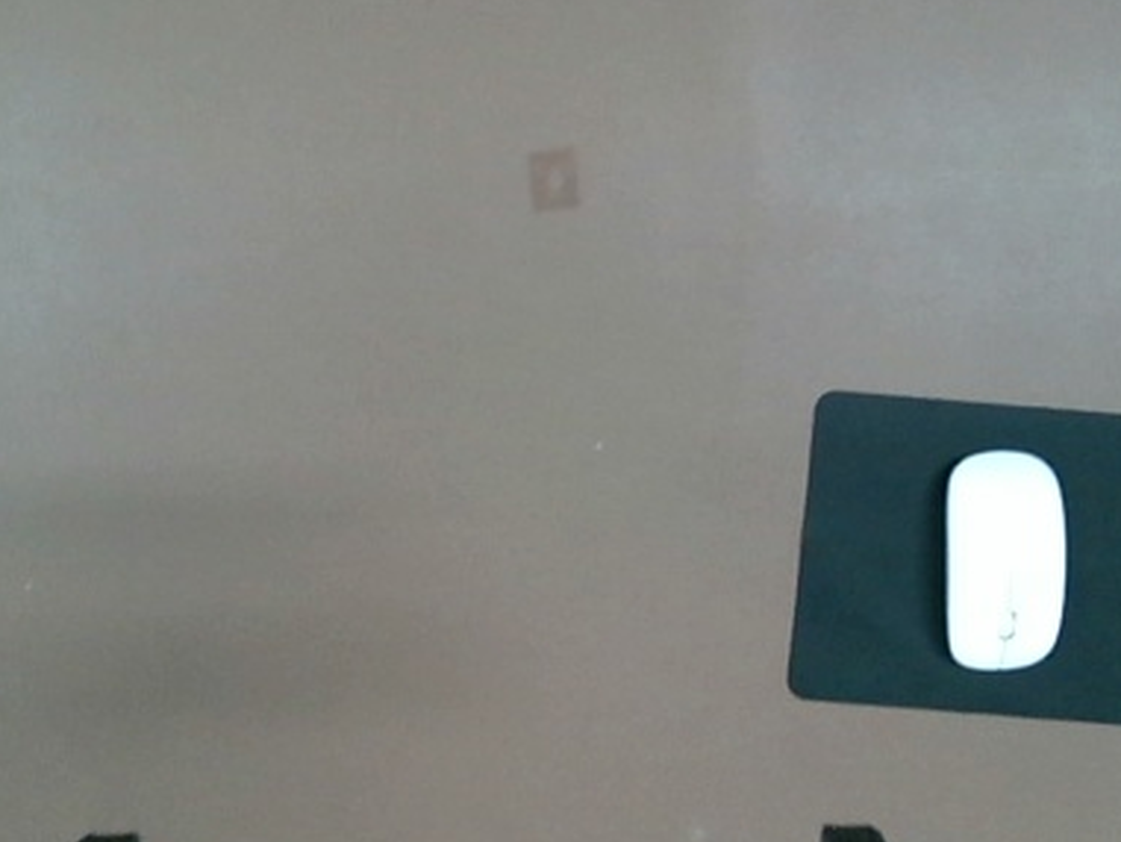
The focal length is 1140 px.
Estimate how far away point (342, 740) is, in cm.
60.0
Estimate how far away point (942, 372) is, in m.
0.581
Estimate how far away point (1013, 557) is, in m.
0.570
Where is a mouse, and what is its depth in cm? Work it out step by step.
Position in the image: (1004, 516)
Edges: (1004, 451), (1004, 669)
Size in pixels = 669 - 451 = 218 px
Physical size ≈ 11.1 cm
Depth = focal length × physical size / size in pixels = 1140 × 11.1 / 218 = 58.0 cm
